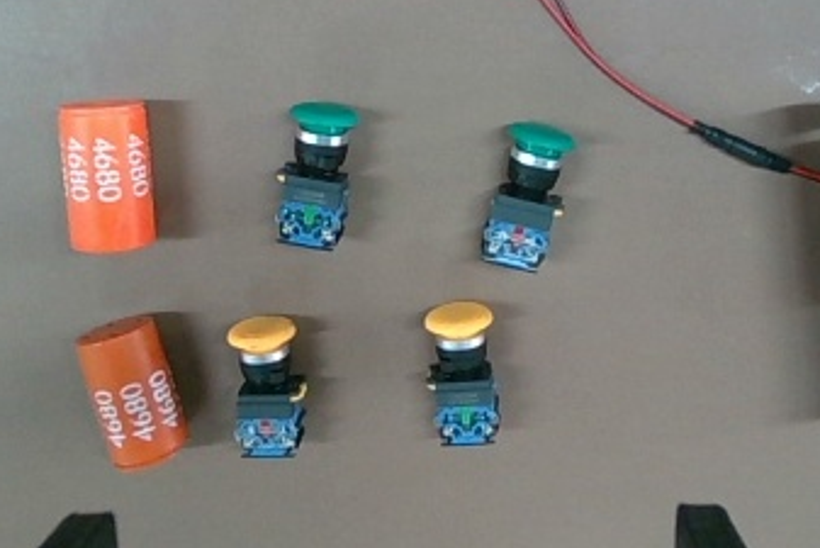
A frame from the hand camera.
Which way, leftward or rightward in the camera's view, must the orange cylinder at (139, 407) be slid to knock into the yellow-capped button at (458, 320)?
rightward
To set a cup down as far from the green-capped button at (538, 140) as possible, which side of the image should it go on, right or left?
left
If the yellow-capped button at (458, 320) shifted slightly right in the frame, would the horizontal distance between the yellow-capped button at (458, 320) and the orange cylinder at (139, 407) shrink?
no
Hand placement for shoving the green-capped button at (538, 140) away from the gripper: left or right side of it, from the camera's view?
left
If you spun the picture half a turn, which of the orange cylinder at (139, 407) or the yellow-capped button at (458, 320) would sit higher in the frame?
the orange cylinder
